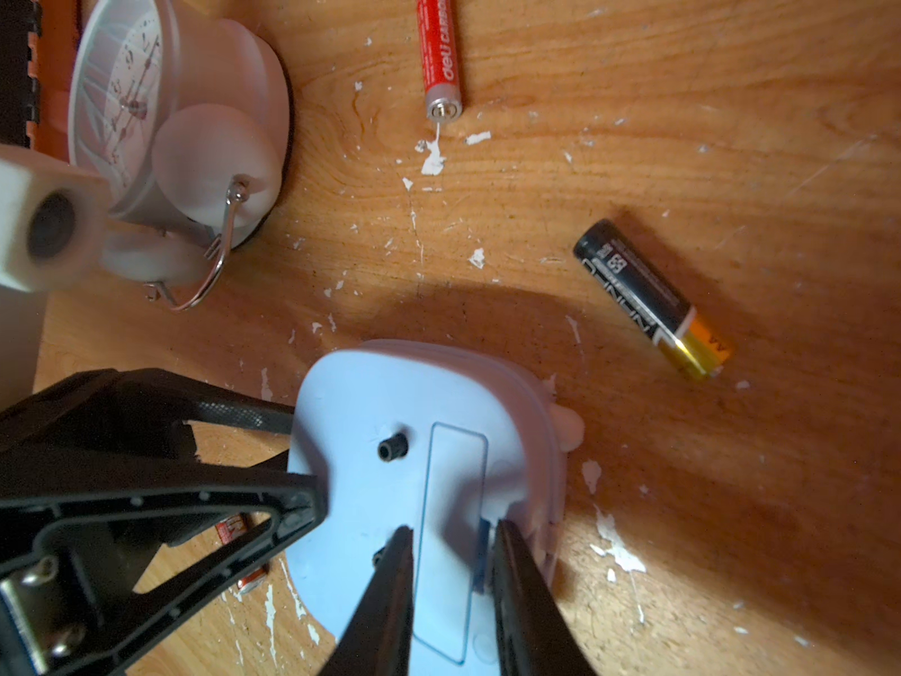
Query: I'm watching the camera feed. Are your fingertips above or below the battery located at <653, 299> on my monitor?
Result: In the 2D image, the fingertips are below the battery located at <653, 299>.
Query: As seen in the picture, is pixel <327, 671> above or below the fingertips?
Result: In the picture, pixel <327, 671> is below the fingertips.
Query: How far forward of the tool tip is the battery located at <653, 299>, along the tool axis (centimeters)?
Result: Around 3.3 cm to go.
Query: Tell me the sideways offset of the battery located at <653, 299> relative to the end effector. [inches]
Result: 2.1 in right or so.
